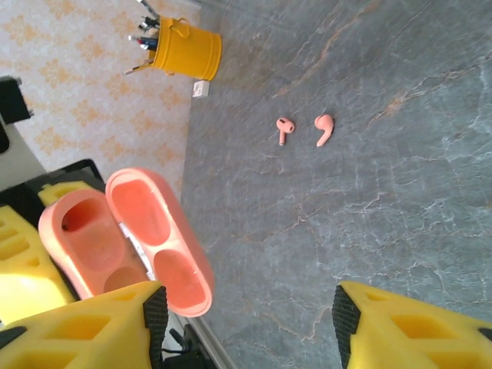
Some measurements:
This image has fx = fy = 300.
Question: Please give the three-axis offset from the jaws to the open case located at [127, 238]. Measure in cm. Tell me briefly.
Answer: Approximately 4.7 centimetres left, 0.3 centimetres up and 2.5 centimetres forward.

